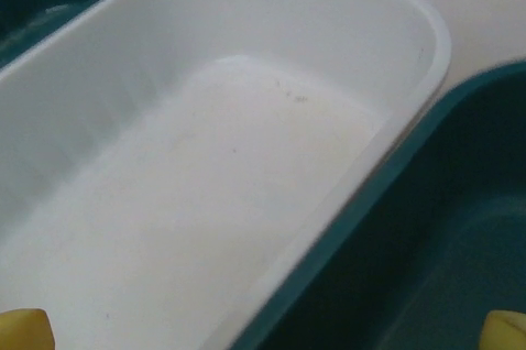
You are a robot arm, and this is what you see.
Operator: If this photo were printed and then turned round through a half circle, which side would the dark teal plastic tray seen at (485,216) be on, left or right?
1. left
2. right
Robot: 1
Operator: If you pull the white tray seen at (138,178) toward the centre of the photo, on which side of it are you, right or left?
1. left
2. right
Robot: 2
